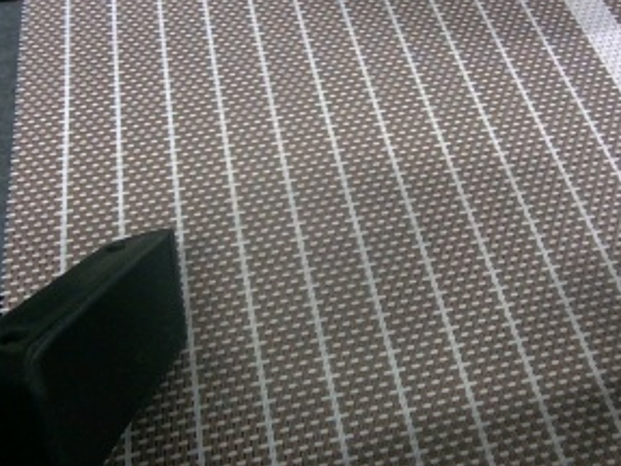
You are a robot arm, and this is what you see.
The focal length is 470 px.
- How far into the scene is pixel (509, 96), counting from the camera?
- Somewhere near 11.4 cm.
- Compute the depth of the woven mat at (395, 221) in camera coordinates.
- 10.3 cm, roughly.
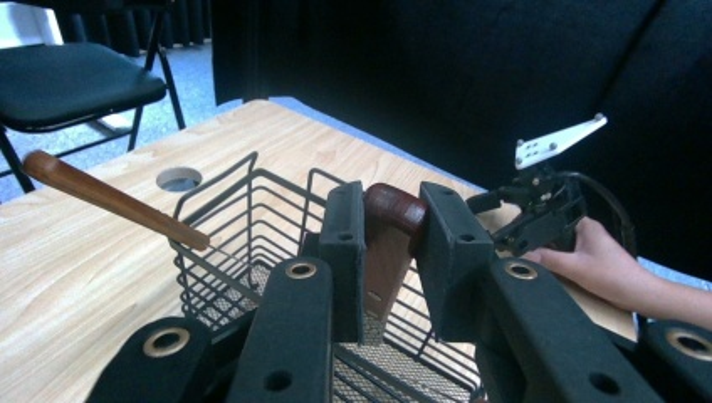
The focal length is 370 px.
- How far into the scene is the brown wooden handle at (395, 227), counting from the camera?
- Somewhere near 9.7 cm.
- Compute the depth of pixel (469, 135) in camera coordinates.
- 126.3 cm, roughly.
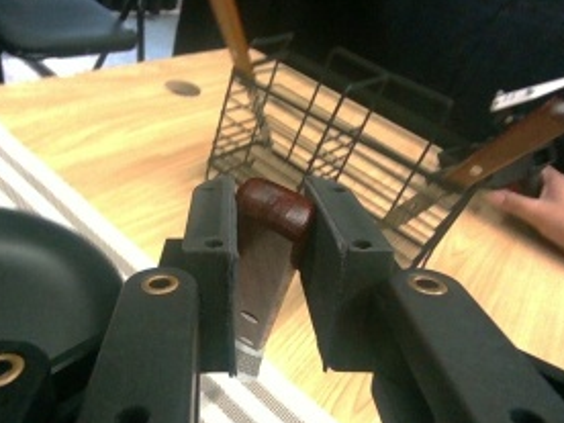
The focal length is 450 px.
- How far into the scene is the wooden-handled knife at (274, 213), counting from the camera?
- Somewhere near 9.7 cm.
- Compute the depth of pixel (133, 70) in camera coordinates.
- 57.8 cm, roughly.
